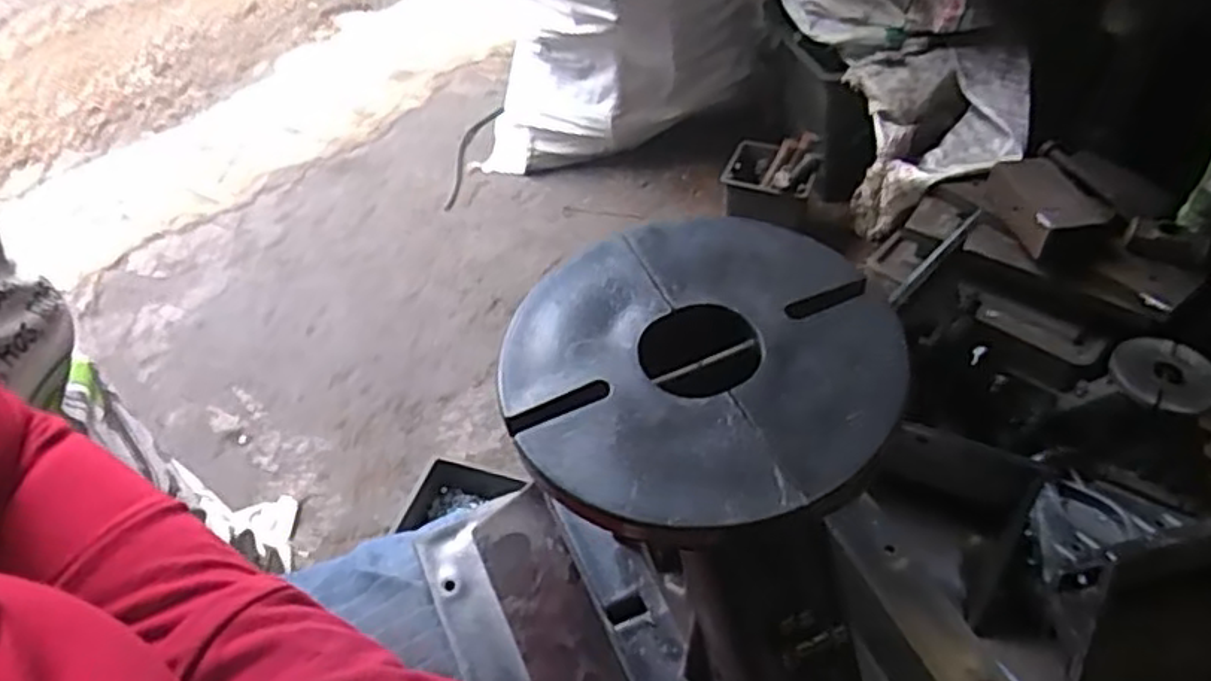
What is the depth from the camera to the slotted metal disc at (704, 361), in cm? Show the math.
Edge pixels: (497, 379), (909, 379)
True size across the line of sight ≈ 12.1 cm
Size in pixels = 909 - 497 = 412 px
Focal length ≈ 860 px
Distance from the camera = focal length · true size / size in pixels = 860 · 12.1 / 412 = 25.3 cm
